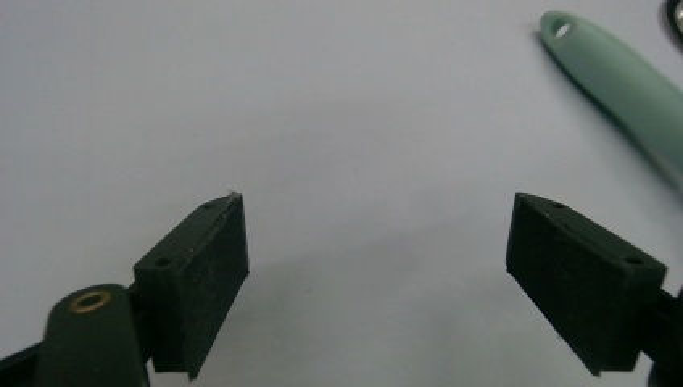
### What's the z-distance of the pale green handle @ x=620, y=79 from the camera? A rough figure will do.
0.17 m from the camera.

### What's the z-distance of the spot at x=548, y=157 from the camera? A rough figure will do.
0.16 m from the camera.

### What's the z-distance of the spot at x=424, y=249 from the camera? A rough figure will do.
0.13 m from the camera.

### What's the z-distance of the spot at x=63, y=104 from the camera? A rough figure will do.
0.15 m from the camera.

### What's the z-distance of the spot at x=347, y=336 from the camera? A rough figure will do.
0.11 m from the camera.

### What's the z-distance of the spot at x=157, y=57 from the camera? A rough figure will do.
0.18 m from the camera.

